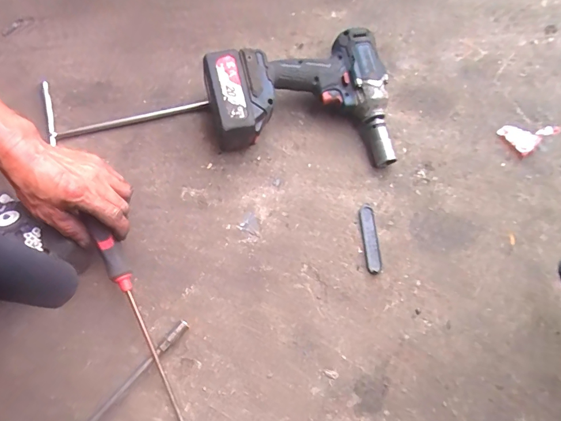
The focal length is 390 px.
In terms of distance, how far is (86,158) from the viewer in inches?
17.31

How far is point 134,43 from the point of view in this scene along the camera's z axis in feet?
2.00

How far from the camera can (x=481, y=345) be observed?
0.48 meters

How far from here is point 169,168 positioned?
21.37 inches

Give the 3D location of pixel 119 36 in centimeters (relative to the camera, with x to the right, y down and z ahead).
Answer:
(-25.3, -27.2, 61.1)

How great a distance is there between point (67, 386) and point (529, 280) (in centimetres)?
58.4

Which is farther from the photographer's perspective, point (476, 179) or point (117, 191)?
point (476, 179)

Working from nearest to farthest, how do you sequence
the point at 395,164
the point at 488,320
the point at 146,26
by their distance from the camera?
1. the point at 488,320
2. the point at 395,164
3. the point at 146,26

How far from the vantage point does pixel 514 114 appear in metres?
0.59

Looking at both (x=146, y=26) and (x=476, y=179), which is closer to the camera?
(x=476, y=179)

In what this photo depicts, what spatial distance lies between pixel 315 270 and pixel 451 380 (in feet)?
0.69

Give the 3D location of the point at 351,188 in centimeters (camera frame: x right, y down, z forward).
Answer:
(10.0, -3.0, 54.9)

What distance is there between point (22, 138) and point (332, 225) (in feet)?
1.22

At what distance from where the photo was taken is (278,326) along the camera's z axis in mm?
476

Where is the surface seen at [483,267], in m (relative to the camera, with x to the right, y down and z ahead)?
(0.267, 0.075, 0.513)

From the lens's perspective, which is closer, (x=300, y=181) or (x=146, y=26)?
(x=300, y=181)

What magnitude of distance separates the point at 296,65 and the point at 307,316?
33.5cm

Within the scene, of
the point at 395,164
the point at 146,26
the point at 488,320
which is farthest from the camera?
the point at 146,26

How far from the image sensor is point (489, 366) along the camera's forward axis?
1.568 ft

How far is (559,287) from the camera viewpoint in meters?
0.51

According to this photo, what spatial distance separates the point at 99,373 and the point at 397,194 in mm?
441

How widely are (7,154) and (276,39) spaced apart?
41.9 centimetres

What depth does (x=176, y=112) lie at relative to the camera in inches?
22.45
